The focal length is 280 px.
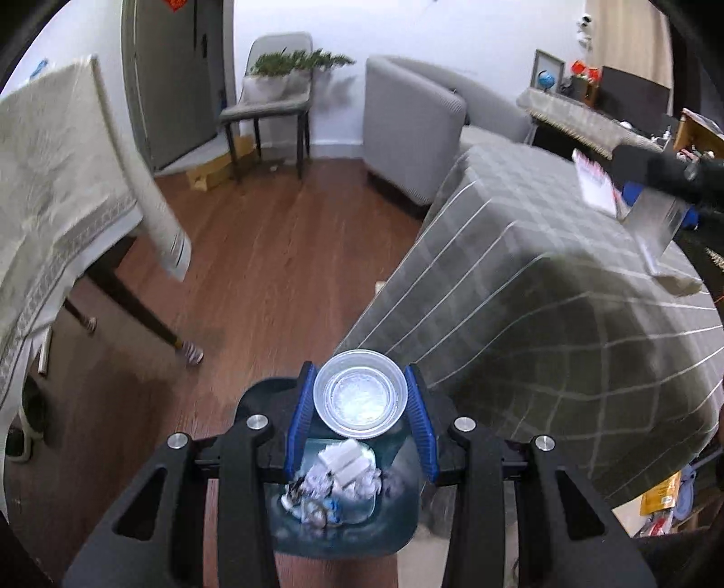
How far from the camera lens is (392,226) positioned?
1.063 metres

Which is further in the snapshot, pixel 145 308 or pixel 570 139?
pixel 570 139

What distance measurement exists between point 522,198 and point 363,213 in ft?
3.155

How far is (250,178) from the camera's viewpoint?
4.409 ft

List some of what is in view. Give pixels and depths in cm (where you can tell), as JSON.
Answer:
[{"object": "checked table", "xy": [565, 343], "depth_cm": 14.6}, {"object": "bin", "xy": [335, 493], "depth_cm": 43.0}, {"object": "clear plastic cup", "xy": [360, 395]}]

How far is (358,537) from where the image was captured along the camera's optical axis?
1.268 ft

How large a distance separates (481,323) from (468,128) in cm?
124.0

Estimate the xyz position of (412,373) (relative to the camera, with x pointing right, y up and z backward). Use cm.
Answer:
(2.2, -3.1, -11.1)

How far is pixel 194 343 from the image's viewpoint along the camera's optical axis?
0.665 metres

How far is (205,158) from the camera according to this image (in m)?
1.620

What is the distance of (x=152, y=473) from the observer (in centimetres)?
4.6

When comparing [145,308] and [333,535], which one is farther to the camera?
[145,308]

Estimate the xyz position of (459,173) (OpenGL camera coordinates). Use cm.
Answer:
(12.2, 15.3, -29.8)

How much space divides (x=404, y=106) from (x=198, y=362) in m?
1.061

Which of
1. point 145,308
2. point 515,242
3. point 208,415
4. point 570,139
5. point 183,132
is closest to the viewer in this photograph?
point 515,242

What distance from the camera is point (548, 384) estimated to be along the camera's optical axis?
166 millimetres

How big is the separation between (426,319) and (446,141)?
2.537ft

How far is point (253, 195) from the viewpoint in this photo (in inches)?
47.68
